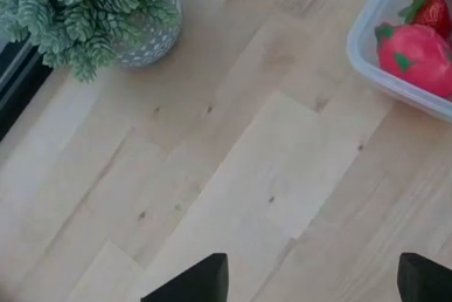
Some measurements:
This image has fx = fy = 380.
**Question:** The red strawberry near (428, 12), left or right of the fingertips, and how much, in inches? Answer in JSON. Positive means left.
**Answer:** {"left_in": -4.0}

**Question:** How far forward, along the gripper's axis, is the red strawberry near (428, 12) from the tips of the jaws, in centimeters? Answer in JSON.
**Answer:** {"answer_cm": 22.4}

